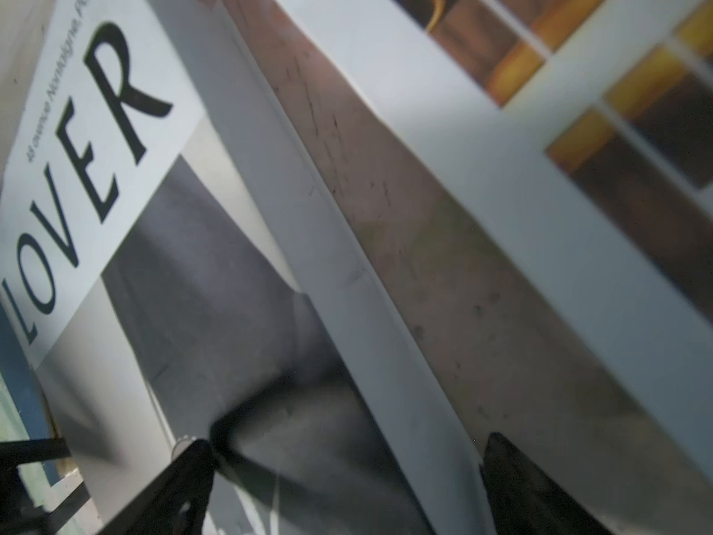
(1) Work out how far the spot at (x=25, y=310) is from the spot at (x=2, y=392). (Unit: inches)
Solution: approximately 10.9 in
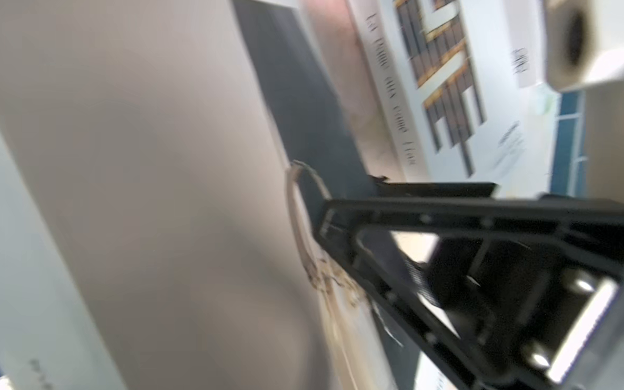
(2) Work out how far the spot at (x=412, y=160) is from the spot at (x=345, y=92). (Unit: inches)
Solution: approximately 3.4 in
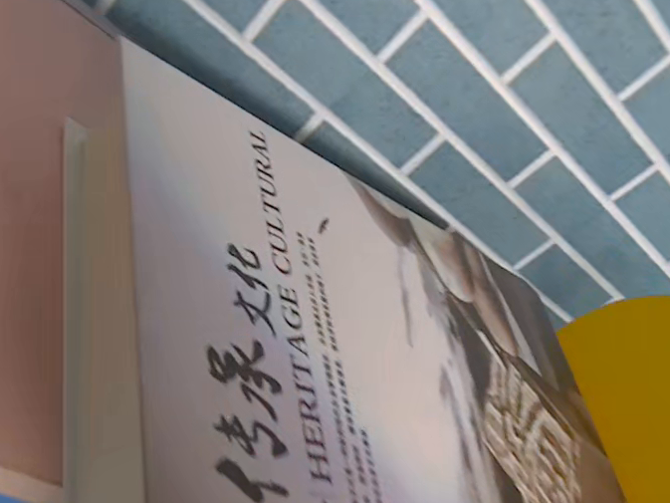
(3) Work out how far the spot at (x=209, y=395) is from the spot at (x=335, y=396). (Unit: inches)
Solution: approximately 2.0 in
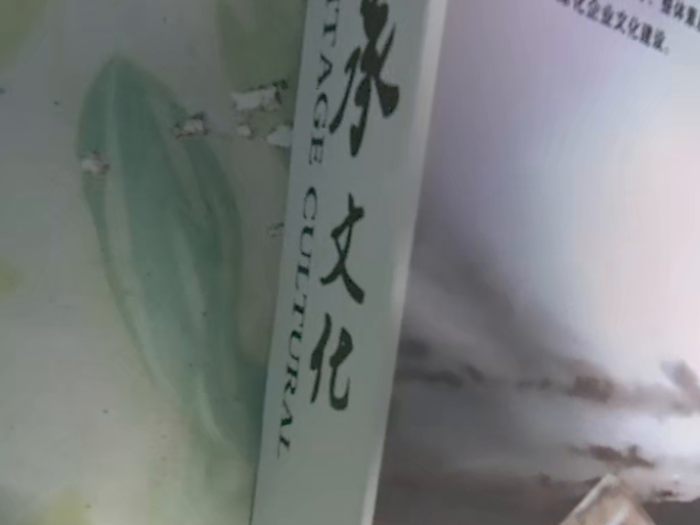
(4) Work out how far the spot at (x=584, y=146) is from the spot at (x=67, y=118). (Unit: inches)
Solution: approximately 3.0 in
